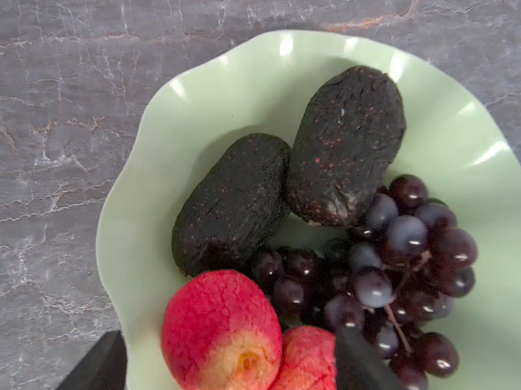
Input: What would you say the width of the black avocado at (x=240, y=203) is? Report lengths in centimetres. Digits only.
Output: 4.9
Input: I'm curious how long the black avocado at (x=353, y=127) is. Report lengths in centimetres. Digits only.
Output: 8.0
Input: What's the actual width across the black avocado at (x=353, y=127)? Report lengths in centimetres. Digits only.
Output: 4.6
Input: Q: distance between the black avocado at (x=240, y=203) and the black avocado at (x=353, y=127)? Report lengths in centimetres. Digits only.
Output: 6.6
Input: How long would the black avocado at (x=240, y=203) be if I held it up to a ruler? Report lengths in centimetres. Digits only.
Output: 8.9
